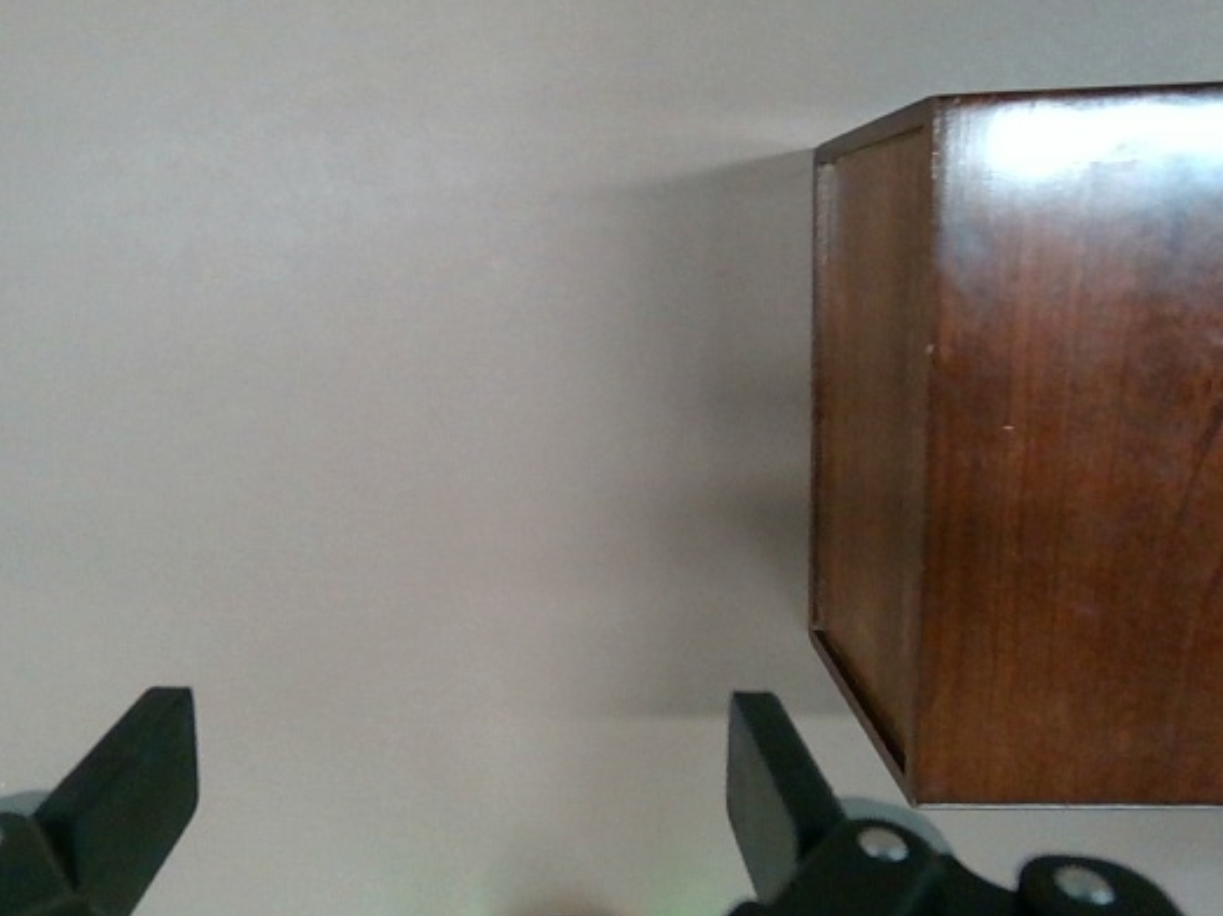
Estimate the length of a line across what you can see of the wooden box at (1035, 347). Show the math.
Physical size: about 33.7 cm
Endpoints: (1035, 94), (1035, 802)
Apparent size = 802 - 94 = 708 px
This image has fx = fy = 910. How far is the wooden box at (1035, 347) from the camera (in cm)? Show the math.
Depth = focal length * physical size / apparent size = 910 * 33.7 / 708 = 43.3 cm
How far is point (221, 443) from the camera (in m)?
0.667
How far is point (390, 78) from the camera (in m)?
0.620
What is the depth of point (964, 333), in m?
0.414
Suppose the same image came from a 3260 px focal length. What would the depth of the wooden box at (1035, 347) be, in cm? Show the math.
Depth = focal length * physical size / apparent size = 3260 * 33.7 / 708 = 155.2 cm
